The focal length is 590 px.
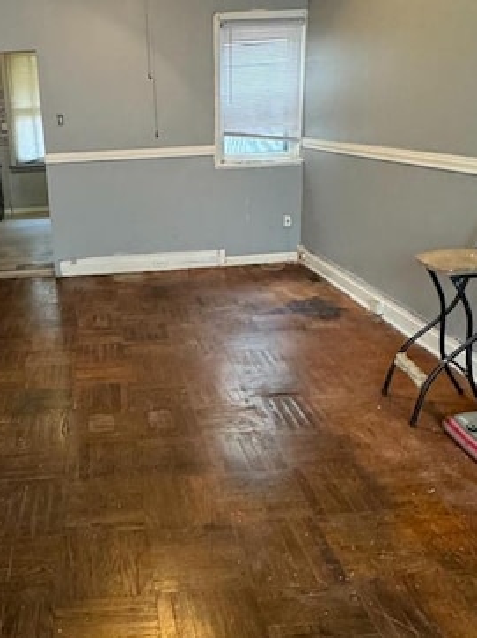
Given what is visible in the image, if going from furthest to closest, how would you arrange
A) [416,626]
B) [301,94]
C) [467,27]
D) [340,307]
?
1. [301,94]
2. [340,307]
3. [467,27]
4. [416,626]

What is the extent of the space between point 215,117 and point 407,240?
2100mm

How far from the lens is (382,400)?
2.89m

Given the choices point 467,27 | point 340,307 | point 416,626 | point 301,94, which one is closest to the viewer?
point 416,626

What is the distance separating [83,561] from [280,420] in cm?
113

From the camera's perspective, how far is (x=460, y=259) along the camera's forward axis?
2601 millimetres

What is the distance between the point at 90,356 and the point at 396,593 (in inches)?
78.7

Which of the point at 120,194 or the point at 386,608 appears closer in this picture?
the point at 386,608

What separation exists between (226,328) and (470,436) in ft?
5.30

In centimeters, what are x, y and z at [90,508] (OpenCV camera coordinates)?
(-53, 65, 202)

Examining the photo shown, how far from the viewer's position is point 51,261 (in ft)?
17.3

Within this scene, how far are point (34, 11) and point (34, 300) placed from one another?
2.26 m

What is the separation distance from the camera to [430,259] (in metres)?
2.61

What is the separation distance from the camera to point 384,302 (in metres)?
3.94

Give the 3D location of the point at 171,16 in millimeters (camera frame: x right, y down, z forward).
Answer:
(-559, -2414, 4529)

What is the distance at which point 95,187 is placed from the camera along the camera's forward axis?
15.6 feet

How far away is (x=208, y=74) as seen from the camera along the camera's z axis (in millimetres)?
4771

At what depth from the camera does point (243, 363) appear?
323 cm

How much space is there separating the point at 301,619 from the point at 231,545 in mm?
318

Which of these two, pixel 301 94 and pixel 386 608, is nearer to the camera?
pixel 386 608

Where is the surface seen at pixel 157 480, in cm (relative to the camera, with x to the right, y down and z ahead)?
(-32, 59, 220)

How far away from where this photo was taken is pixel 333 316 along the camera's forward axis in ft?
13.1

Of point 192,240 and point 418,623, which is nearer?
point 418,623
